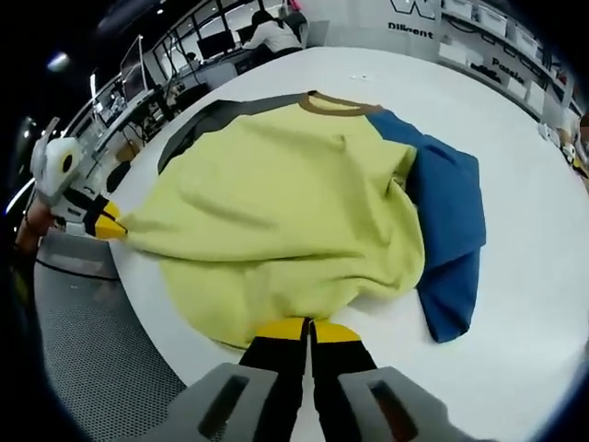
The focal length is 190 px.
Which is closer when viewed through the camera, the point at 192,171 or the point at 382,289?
the point at 382,289

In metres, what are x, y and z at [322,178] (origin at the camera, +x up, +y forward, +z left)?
(0.049, 0.175, -0.015)

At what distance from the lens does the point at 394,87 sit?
29.0cm

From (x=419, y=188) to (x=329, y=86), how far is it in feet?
1.05

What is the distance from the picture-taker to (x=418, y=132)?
0.20m

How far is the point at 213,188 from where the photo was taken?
7.36 inches

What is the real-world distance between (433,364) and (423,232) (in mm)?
99

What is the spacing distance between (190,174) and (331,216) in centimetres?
18.4

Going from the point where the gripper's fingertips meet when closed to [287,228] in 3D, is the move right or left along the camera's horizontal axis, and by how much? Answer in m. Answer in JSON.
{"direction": "left", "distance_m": 0.026}

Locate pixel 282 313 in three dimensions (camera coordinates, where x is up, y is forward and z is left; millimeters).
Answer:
(-53, 116, 15)

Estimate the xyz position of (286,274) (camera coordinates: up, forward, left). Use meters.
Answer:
(-0.030, 0.128, 0.013)

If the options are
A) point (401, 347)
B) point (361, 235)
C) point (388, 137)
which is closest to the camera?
point (401, 347)

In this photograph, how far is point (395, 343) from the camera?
107 mm

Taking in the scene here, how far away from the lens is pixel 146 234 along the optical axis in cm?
17.2

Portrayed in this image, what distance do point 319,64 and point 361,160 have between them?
1.717 ft

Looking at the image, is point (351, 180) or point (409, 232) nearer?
point (409, 232)

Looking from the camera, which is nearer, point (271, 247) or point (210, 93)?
point (271, 247)

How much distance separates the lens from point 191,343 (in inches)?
4.88

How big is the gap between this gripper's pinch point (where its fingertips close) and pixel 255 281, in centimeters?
5.4

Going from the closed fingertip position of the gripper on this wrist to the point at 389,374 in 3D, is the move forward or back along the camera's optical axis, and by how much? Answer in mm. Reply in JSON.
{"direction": "back", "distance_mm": 78}

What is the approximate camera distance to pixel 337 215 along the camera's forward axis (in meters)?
0.15

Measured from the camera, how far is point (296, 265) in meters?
0.13

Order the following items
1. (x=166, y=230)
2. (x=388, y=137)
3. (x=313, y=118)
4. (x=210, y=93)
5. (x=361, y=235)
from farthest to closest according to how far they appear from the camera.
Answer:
(x=210, y=93) > (x=313, y=118) > (x=388, y=137) > (x=166, y=230) > (x=361, y=235)

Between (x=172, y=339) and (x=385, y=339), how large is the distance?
0.589 feet

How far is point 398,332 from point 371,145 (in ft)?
0.50

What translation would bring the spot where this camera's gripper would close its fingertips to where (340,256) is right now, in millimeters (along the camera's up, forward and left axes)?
(37, 10, -13)

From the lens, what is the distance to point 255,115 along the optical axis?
0.27 meters
